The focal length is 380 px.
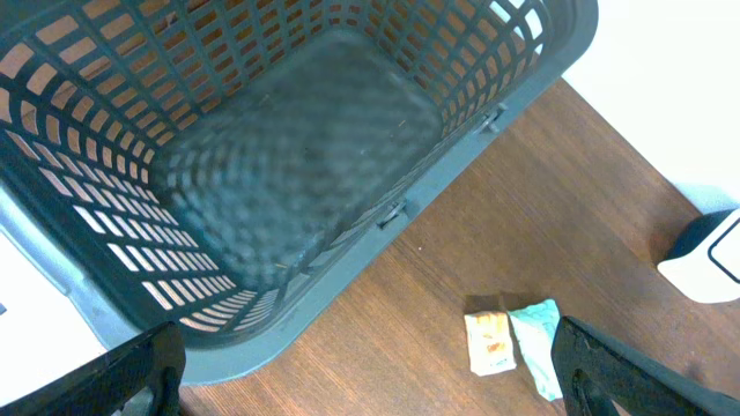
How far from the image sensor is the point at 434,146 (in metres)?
0.537

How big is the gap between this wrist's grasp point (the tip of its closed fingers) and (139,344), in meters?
0.051

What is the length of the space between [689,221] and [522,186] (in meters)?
0.296

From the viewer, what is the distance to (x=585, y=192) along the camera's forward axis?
23.27 inches

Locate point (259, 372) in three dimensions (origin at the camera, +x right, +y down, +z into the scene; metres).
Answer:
(-0.139, 0.204, 0.466)

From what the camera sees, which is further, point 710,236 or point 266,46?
point 710,236

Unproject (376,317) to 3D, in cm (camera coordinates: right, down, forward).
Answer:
(0.7, 14.4, 50.1)

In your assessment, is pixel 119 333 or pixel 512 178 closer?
pixel 119 333

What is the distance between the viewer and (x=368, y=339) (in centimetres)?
49.4

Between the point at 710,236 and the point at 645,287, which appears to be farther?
the point at 645,287

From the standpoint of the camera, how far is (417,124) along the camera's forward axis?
543 mm

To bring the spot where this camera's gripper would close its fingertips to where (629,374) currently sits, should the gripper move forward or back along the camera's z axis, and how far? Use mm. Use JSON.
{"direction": "back", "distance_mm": 27}

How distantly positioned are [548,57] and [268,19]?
12.88 inches

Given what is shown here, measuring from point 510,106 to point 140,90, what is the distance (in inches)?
13.50

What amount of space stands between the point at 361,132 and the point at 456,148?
29.2 cm

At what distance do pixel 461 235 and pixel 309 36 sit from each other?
1.177 ft

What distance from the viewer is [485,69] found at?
0.413 metres

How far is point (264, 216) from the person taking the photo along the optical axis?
0.486 meters

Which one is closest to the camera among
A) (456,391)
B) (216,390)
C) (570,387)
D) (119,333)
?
(570,387)

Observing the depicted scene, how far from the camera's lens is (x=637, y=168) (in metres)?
0.615

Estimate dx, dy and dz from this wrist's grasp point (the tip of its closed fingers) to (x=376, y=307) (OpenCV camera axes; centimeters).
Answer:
(0.8, 9.8, 40.8)

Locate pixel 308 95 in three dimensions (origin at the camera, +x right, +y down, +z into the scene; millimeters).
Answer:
(-89, -161, 530)

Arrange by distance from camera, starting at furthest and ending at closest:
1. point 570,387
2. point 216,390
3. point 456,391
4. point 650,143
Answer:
point 650,143 → point 456,391 → point 216,390 → point 570,387

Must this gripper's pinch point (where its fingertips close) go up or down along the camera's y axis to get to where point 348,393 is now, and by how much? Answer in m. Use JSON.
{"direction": "down", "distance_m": 0.201}

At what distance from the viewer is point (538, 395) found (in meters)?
0.510

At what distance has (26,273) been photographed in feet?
1.471

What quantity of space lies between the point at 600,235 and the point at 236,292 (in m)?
0.535
